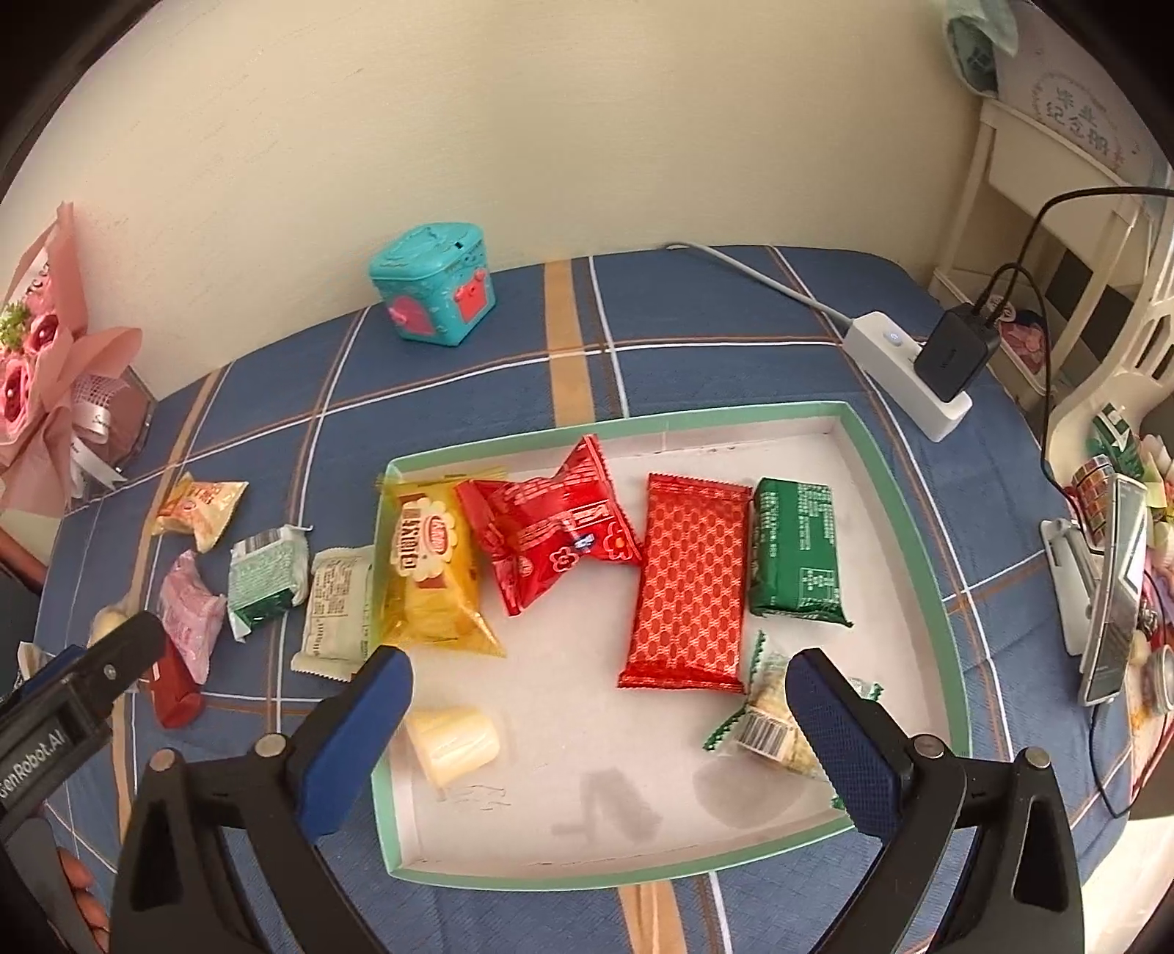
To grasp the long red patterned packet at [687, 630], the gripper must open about 52 mm.
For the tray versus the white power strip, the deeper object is the white power strip.
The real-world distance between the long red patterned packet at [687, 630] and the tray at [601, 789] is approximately 87 mm.
